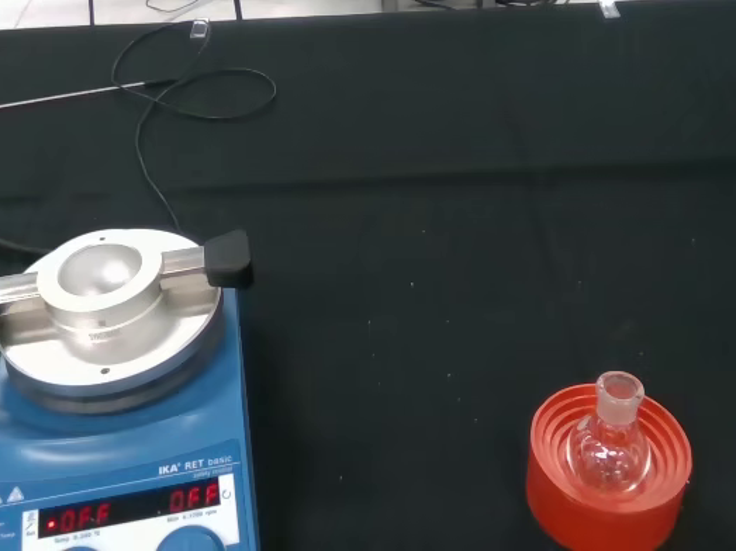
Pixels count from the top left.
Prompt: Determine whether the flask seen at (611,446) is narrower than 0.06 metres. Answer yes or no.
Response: yes

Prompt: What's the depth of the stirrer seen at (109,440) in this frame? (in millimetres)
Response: 513 millimetres

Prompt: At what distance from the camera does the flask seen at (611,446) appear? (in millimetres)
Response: 509 millimetres

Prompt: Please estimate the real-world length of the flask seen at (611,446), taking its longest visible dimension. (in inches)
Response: 2.9 inches

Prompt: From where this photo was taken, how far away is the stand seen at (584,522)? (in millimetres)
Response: 498 millimetres

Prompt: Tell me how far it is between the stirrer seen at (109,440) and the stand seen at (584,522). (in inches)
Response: 11.1 inches

